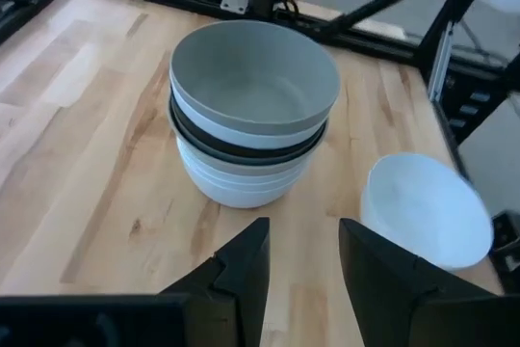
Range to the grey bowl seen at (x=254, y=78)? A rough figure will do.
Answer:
36 cm
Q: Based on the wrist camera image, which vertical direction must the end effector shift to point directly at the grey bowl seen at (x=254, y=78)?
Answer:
up
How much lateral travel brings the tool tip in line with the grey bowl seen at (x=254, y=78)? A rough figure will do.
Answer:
left 4 cm
